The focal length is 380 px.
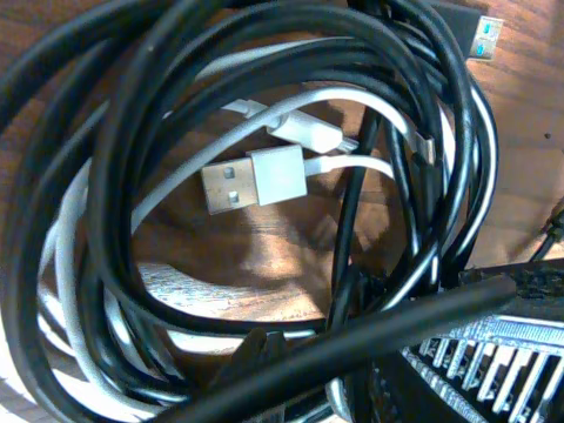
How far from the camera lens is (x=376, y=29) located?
0.256 ft

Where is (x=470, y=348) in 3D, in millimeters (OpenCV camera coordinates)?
(53, 38, 102)

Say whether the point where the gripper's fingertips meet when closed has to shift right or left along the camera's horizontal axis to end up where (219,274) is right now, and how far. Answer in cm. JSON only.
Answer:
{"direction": "left", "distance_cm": 2.3}

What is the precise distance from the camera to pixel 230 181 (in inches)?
3.68

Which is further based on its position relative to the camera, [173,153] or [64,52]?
[173,153]

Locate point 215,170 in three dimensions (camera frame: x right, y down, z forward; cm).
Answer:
(-1.5, -1.0, 9.1)

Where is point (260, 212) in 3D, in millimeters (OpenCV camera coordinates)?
(-6, 0, 106)

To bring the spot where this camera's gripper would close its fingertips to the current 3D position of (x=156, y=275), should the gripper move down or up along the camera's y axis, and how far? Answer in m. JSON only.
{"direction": "up", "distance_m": 0.018}

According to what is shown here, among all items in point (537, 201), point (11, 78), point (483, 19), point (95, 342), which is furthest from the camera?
point (537, 201)

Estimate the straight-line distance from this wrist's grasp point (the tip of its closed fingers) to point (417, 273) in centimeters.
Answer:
3.8

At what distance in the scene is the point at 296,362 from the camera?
5.8 centimetres

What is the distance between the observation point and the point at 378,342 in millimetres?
60

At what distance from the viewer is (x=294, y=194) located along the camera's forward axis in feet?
0.33

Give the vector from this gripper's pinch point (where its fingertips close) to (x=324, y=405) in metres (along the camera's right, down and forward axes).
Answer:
(0.007, 0.024, 0.017)

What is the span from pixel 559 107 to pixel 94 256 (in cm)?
17.9

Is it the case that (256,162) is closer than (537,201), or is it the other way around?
(256,162)

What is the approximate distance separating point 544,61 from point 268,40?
0.12 m

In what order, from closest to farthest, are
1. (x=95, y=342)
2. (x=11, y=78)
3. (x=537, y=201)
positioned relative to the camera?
(x=11, y=78) → (x=95, y=342) → (x=537, y=201)

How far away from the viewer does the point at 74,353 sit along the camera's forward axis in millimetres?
87

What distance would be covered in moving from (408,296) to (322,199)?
38mm

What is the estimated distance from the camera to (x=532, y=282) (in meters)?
0.11

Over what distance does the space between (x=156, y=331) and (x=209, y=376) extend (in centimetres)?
2.5

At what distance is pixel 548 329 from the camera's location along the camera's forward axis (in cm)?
8.8

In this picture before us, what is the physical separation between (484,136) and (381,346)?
6.9cm

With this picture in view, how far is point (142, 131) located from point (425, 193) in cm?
7.0

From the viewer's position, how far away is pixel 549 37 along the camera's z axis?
133mm

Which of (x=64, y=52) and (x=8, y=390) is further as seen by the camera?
(x=8, y=390)
